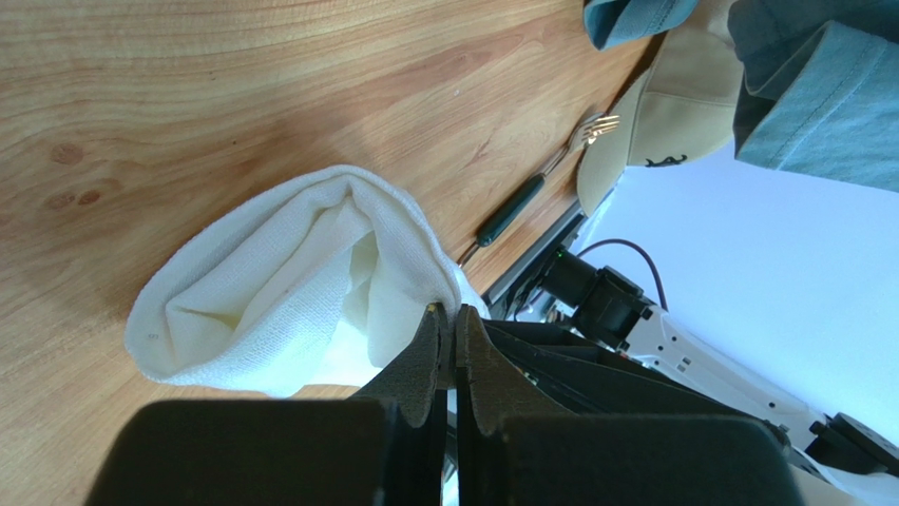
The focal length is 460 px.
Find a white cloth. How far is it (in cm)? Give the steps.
Pixel: (320, 269)
Opposite edges: (150, 379), (428, 223)
Span in pixels = √((428 − 150)² + (379 − 223)²) = 319 px
True span ≈ 9.1 cm
Distance from the camera = focal length × true span ÷ span in pixels = 460 × 9.1 ÷ 319 = 13.1 cm
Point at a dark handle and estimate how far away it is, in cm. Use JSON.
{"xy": [503, 215], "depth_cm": 33.9}
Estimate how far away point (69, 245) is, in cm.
10.1
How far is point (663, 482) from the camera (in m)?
0.030
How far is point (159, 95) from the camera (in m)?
0.099
